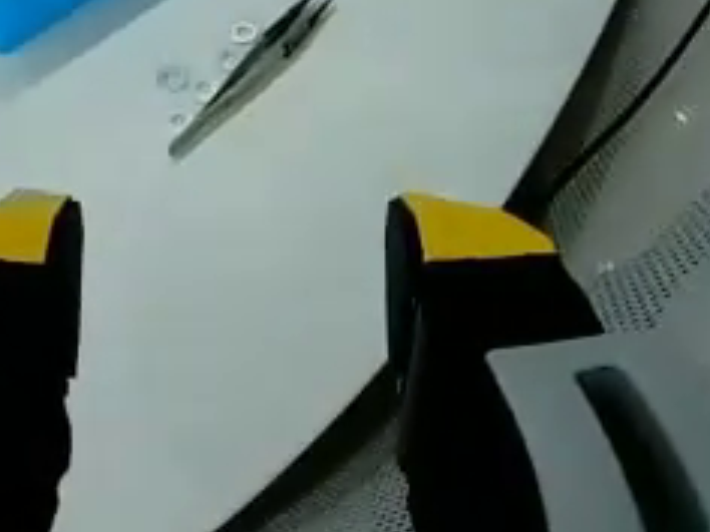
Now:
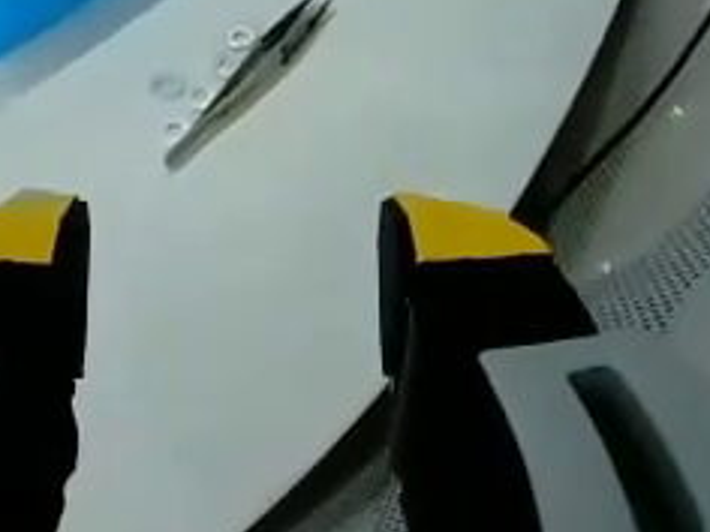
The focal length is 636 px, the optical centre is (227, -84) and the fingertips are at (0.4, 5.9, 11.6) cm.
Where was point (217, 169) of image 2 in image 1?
[219, 158]
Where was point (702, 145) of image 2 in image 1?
[698, 145]
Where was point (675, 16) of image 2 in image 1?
[670, 13]
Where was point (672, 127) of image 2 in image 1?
[672, 130]
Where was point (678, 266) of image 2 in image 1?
[668, 261]
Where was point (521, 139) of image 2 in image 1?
[517, 134]
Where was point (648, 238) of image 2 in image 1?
[643, 235]
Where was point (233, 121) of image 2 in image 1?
[236, 112]
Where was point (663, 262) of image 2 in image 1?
[655, 259]
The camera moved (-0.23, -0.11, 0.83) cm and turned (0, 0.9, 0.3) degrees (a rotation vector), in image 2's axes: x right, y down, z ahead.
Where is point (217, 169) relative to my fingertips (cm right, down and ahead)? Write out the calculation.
Same point in image 1: (219, 158)
Lens distortion: too large to triangulate
Depth by eye ≈ 24.4 cm
Right of the camera ≈ -0.4 cm
Down from the camera ≈ 10.3 cm
Offset = (right, down, depth) - fingertips = (-0.4, 10.3, 24.4) - (0.4, 5.9, 11.6) = (-0.8, 4.4, 12.8) cm
If I closed now, would that point be between the fingertips? no
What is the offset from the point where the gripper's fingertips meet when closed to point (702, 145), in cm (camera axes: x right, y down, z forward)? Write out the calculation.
Same point in image 1: (698, 145)
Lens distortion: too large to triangulate
Depth by eye ≈ 19.4 cm
Right of the camera ≈ 19.5 cm
Down from the camera ≈ 9.4 cm
Offset = (right, down, depth) - fingertips = (19.5, 9.4, 19.4) - (0.4, 5.9, 11.6) = (19.1, 3.5, 7.8) cm
If I closed now, would that point be between the fingertips? no
